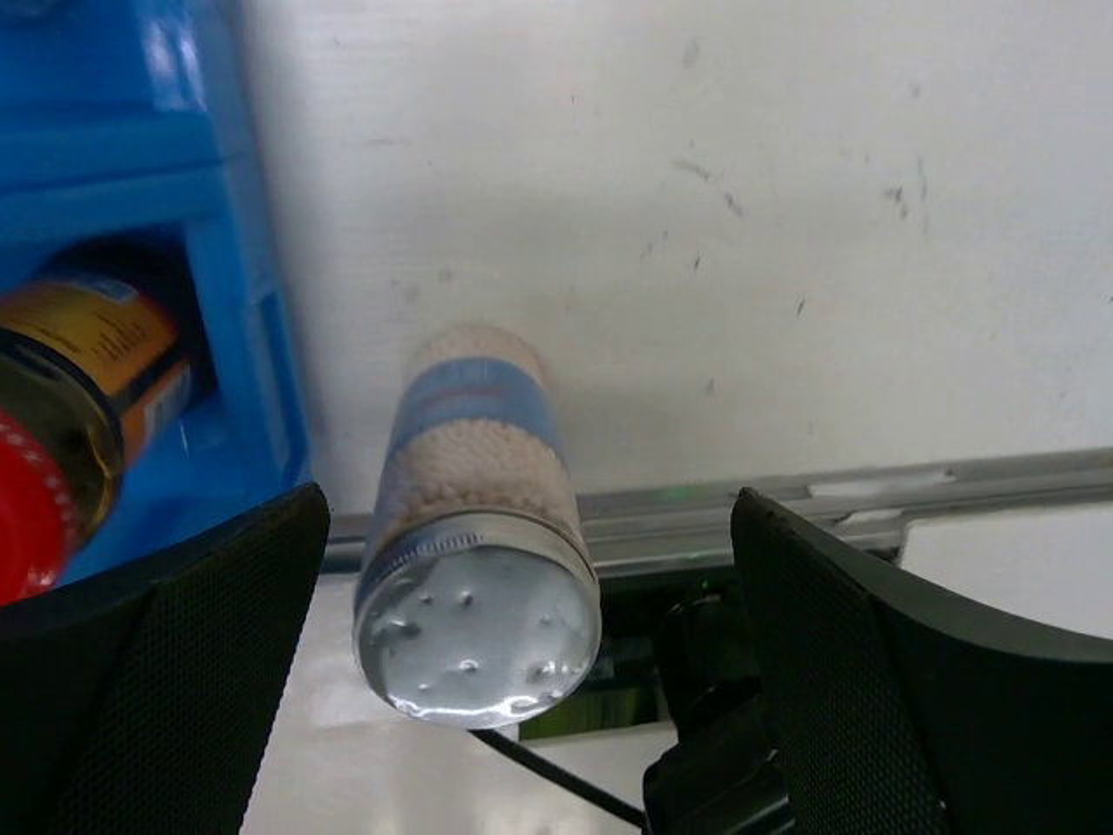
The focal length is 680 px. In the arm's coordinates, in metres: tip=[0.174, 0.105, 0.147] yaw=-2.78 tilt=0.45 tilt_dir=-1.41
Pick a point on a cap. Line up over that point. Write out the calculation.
Cap: at (477, 607)
Going straight down, the gripper lands at: (509, 319)
Offset right in the image: about -0.012 m
Offset up in the image: about -0.020 m
Image right, in the arm's axes = (cos(yaw), sin(yaw)) = (cos(-2.78), sin(-2.78)) = (-0.935, -0.354)
Image up, in the arm's axes = (-sin(yaw), cos(yaw)) = (0.354, -0.935)
Move = offset right * image right + offset up * image up = -0.012 * (-0.935, -0.354) + (-0.020) * (0.354, -0.935) = (0.004, 0.023) m
New position = tip + move = (0.174, 0.105) + (0.004, 0.023) = (0.178, 0.128) m
Distance to move = sqrt(0.004^2 + 0.023^2) = 0.023 m
Lined up before moving (within 0.02 m)? 0.023 >= 0.02, so no
